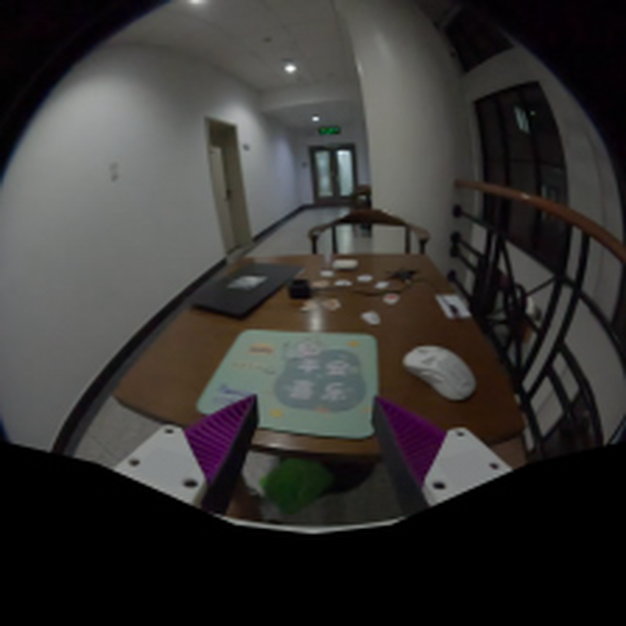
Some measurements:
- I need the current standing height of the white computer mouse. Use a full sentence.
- The white computer mouse rises 1.5 inches from the table.
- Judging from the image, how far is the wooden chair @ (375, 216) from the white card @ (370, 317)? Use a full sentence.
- Between the wooden chair @ (375, 216) and the white card @ (370, 317), the distance is 43.2 inches.
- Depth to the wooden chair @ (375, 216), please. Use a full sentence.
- In camera coordinates, the wooden chair @ (375, 216) has a depth of 54.5 inches.
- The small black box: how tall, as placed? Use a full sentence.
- As it sits, the small black box is 1.1 inches tall.
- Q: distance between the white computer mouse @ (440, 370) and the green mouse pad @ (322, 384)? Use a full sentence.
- The direct distance between the white computer mouse @ (440, 370) and the green mouse pad @ (322, 384) works out to 6.8 inches.
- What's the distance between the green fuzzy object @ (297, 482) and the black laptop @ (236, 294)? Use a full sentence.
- The segment joining the green fuzzy object @ (297, 482) and the black laptop @ (236, 294) has a length of 29.3 inches.
